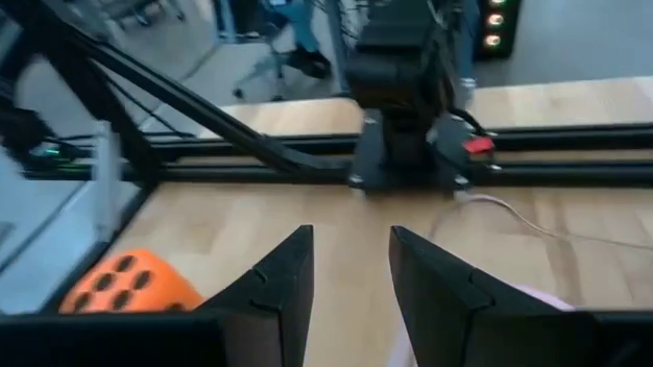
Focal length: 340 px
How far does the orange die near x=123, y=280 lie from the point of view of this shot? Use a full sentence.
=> The distance from the camera to the orange die near x=123, y=280 is 0.260 m.
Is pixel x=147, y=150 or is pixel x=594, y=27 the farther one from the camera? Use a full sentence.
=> Depth comparison of pixel x=147, y=150 and pixel x=594, y=27: the farther is pixel x=594, y=27.
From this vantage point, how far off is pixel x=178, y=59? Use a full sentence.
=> The camera is separated from pixel x=178, y=59 by 3.200 m.
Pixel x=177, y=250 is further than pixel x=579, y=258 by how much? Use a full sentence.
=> The front-to-back separation from pixel x=579, y=258 back to pixel x=177, y=250 is 0.103 m.
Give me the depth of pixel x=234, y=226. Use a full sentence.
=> Relative to the camera, pixel x=234, y=226 sits at a depth of 0.389 m.
